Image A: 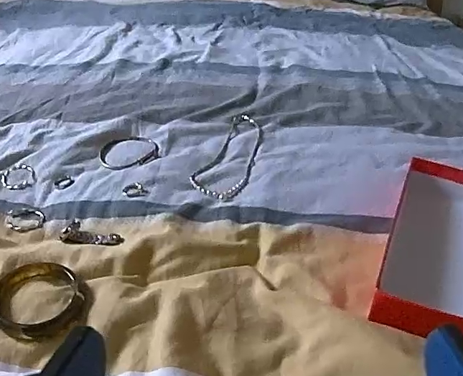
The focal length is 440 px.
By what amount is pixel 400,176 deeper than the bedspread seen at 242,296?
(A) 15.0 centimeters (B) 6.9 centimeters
A

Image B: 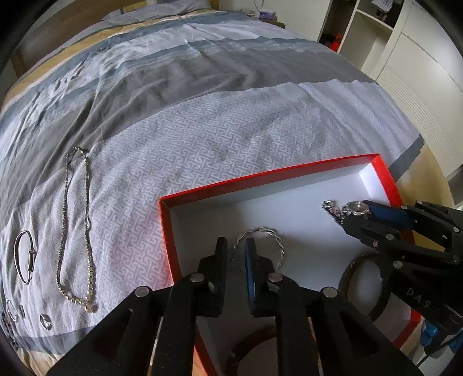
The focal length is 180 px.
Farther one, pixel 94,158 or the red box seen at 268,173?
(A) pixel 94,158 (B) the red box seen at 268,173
A

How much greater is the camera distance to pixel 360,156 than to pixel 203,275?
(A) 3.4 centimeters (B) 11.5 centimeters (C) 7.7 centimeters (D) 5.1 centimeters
D

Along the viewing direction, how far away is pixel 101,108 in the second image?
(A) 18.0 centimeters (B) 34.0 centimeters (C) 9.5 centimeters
A

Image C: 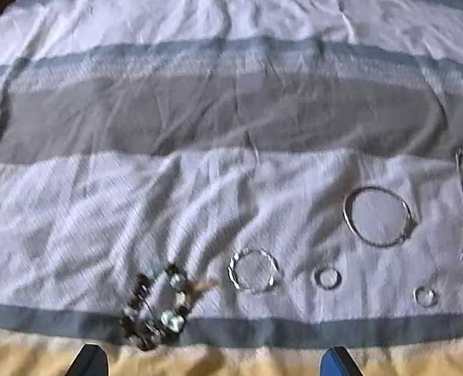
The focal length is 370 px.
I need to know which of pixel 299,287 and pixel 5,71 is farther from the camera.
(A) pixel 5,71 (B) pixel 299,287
A

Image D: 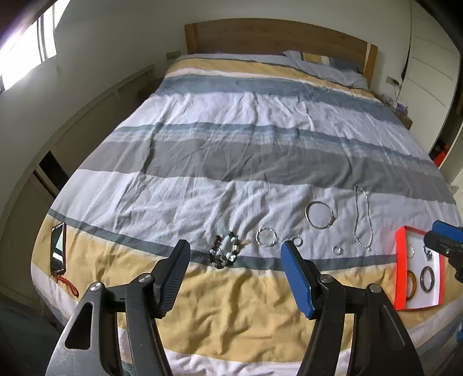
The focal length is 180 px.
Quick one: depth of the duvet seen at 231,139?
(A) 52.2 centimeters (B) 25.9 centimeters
A

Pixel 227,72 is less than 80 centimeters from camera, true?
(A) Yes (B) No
B

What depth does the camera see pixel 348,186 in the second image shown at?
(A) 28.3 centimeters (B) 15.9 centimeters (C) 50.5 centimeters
B

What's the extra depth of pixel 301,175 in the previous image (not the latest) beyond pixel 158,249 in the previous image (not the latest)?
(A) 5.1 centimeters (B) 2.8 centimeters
A

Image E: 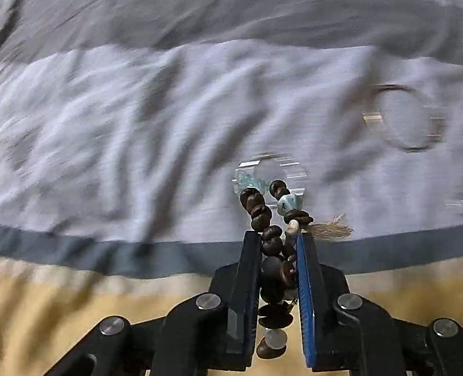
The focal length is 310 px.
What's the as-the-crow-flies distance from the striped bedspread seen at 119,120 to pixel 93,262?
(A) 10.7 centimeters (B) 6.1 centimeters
A

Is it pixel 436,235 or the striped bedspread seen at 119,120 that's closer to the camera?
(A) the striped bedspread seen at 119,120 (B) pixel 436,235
B

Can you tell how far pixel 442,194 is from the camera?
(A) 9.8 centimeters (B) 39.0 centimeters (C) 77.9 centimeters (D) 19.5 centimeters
D

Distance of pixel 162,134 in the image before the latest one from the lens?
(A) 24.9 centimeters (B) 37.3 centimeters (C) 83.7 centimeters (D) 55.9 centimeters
D

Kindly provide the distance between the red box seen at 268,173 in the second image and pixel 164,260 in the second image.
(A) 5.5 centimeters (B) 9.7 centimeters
B

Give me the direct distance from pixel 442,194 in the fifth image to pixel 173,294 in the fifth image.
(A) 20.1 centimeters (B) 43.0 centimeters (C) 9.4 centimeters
A

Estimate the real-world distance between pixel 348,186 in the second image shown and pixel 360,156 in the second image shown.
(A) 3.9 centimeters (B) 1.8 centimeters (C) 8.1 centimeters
A

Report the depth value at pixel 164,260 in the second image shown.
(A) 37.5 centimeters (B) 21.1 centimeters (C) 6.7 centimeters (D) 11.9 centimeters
D

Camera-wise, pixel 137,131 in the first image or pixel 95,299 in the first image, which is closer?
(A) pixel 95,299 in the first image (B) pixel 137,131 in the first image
A

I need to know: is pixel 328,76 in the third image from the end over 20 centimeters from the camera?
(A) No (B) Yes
B

